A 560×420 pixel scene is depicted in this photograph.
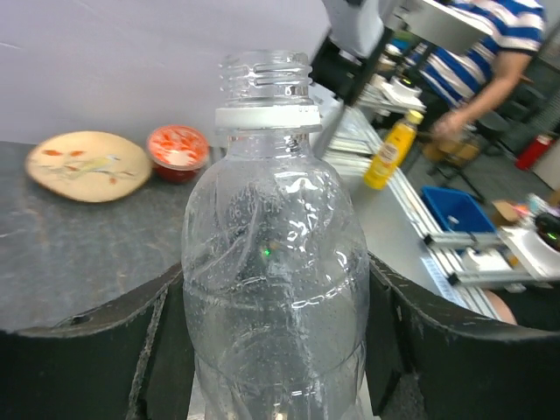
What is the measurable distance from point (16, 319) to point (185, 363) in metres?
0.469

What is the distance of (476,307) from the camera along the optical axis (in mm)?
736

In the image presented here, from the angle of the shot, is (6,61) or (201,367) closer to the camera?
(201,367)

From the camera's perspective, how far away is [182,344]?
0.348 ft

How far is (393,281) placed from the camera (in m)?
0.102

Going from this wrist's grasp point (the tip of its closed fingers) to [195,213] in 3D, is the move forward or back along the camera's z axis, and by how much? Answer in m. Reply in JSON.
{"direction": "back", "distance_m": 0.045}

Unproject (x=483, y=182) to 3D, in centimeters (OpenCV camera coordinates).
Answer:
(179.7, -26.1, 308.2)

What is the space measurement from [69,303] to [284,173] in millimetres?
506

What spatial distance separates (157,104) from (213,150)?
6.46 inches

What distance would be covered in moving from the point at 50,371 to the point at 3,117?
0.822 metres

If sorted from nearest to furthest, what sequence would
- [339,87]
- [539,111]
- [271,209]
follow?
[271,209]
[339,87]
[539,111]

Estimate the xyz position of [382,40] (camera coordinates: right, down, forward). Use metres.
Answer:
(0.146, -0.255, 0.509)

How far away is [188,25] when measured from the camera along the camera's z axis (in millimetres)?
629

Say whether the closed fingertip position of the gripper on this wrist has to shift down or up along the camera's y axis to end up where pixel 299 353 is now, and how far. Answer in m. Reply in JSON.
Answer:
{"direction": "down", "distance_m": 0.021}

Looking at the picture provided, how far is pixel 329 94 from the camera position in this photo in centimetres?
53.0

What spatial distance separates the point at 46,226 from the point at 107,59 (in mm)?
324

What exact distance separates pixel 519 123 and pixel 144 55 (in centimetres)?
376.1

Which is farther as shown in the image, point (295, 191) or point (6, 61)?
point (6, 61)

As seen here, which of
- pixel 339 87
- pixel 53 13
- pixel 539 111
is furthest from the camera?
pixel 539 111

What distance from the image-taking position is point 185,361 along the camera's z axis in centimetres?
10.9

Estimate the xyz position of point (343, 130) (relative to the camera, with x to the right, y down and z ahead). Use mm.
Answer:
(187, -259, 1103)

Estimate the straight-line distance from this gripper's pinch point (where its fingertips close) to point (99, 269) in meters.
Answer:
0.480

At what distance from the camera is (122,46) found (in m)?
0.626

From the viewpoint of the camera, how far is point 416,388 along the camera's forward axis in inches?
2.98

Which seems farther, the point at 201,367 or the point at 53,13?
the point at 53,13

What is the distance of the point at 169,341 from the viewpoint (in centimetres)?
9.4

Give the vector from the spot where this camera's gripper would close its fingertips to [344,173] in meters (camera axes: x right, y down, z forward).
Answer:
(0.162, -0.121, 0.785)
